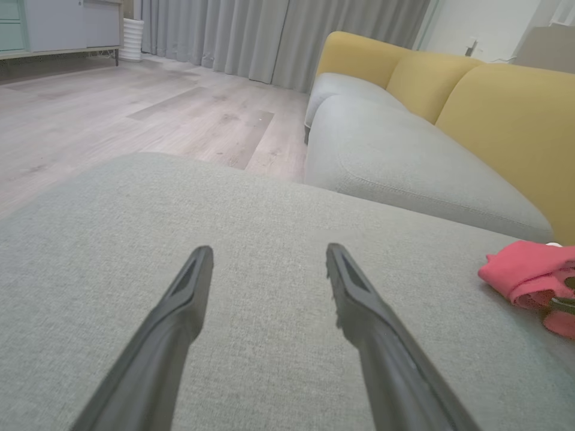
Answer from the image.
How far off is the pale wood floor near (63, 120) from whoever took this picture? A rough figure will do. Tell me briefly.
Answer: Somewhere near 4 feet.
The spot at pixel (432, 88) and the pale wood floor near (63, 120): distance? A rough figure will do. Tell me briefly.
Answer: About 6 feet, straight-line.
Estimate depth: the spot at pixel (318, 271). A rough figure will do. Tell me briefly.
Answer: The depth is 1 foot.
What's the camera depth reading for the spot at pixel (432, 88)? A rough figure will do. Tell me briefly.
Answer: About 6 feet.
How far from the camera would you say the spot at pixel (350, 60) is? A rough figure will do. Tell me briefly.
Answer: Approximately 9 feet.
